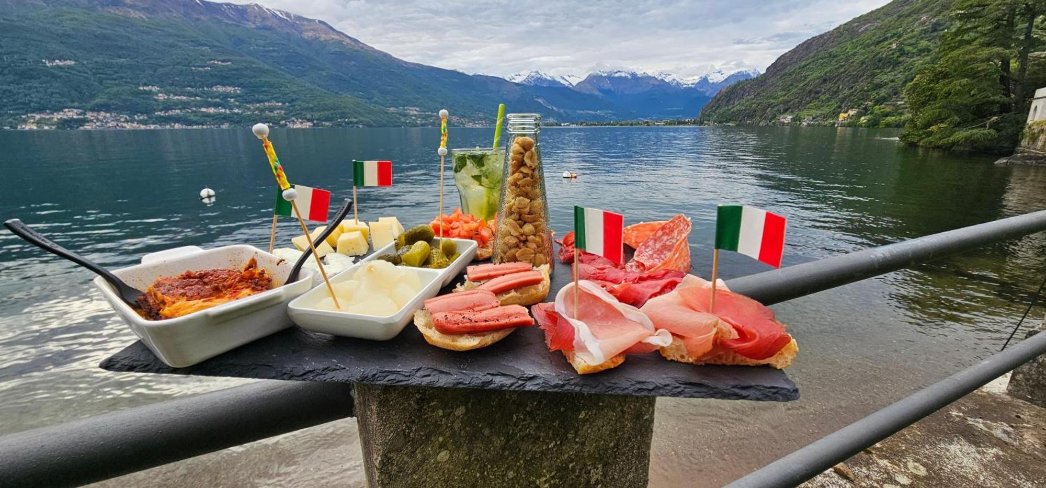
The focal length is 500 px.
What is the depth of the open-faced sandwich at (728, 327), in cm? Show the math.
Endpoints: (646, 316), (783, 324)
Physical span ≈ 9.7 cm
Apparent span = √((783 - 646)² + (324 - 316)²) = 137 px
Depth = focal length × physical span / apparent span = 500 × 9.7 / 137 = 35.4 cm
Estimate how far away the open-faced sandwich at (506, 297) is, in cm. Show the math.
Endpoints: (453, 290), (551, 270)
Physical span ≈ 8.8 cm
Apparent span = √((551 - 453)² + (290 - 270)²) = 100 px
Depth = focal length × physical span / apparent span = 500 × 8.8 / 100 = 44.0 cm
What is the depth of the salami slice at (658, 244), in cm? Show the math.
Endpoints: (623, 235), (689, 234)
Physical span ≈ 7.4 cm
Apparent span = √((689 - 623)² + (235 - 234)²) = 66 px
Depth = focal length × physical span / apparent span = 500 × 7.4 / 66 = 56.1 cm
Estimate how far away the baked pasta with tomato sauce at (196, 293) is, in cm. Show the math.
Endpoints: (136, 310), (270, 275)
Physical span ≈ 10.6 cm
Apparent span = √((270 - 136)² + (310 - 275)²) = 138 px
Depth = focal length × physical span / apparent span = 500 × 10.6 / 138 = 38.4 cm
